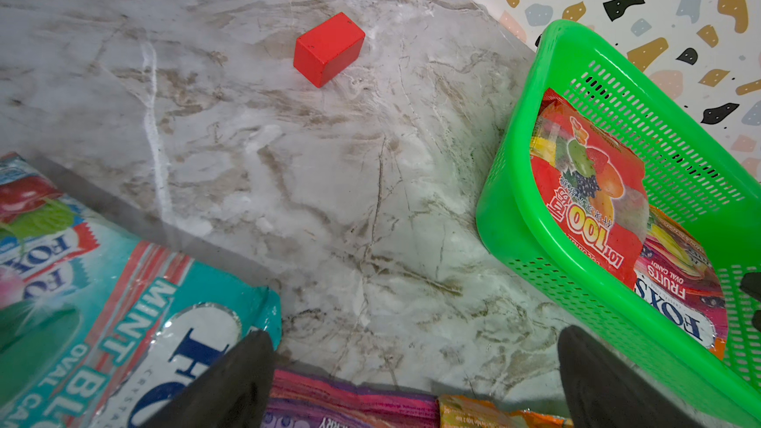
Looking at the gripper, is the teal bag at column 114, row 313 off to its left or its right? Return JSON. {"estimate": "left"}
